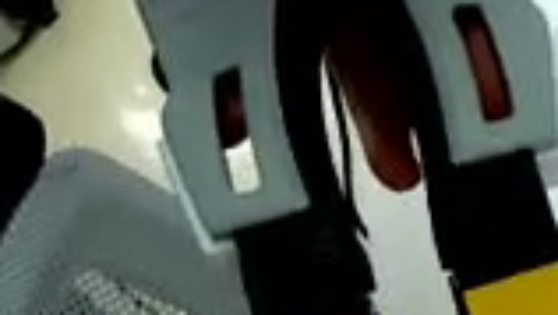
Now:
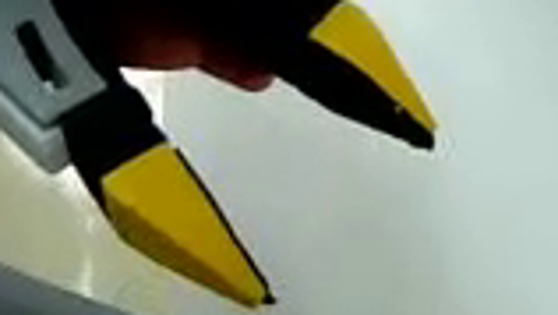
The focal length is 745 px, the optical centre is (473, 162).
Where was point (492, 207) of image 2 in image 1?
out of view
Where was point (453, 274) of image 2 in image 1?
out of view
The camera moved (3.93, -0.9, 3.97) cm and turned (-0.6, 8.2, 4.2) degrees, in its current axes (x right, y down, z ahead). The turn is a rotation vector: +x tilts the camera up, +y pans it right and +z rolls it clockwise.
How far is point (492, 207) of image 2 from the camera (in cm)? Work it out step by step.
Same point in image 1: out of view, so can't triangulate
Depth ≈ 30.0 cm
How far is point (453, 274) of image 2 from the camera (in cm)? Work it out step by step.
Same point in image 1: out of view, so can't triangulate
Depth ≈ 28.5 cm
